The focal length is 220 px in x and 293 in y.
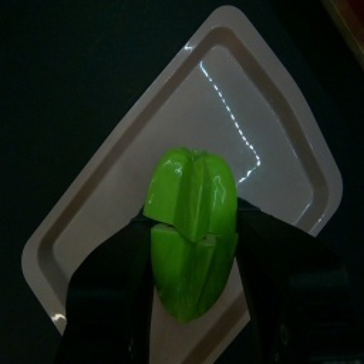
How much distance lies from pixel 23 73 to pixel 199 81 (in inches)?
4.94

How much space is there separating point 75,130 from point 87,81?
0.027 meters

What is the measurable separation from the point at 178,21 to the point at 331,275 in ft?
0.496

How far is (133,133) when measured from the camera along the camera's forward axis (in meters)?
0.159

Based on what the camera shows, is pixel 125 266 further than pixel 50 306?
No

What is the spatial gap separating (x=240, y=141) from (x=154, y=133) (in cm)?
6.4

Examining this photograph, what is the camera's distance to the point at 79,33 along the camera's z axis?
0.159m

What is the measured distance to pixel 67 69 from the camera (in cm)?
15.8

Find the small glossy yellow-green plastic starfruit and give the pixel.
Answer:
(189, 229)

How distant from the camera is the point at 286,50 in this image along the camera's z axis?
167mm

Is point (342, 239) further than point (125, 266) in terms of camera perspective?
Yes

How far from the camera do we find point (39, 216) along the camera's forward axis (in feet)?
0.519

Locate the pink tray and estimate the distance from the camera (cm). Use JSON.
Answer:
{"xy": [240, 101], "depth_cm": 16.6}

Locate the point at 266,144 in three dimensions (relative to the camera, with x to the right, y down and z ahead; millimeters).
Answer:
(63, -21, 168)

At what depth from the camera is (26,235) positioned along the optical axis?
15.8 cm

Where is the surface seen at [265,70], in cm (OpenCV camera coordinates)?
(5.9, -5.9, 15.9)

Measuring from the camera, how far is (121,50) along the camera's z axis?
0.526ft

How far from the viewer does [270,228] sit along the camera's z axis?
0.096 meters

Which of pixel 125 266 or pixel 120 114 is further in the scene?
pixel 120 114
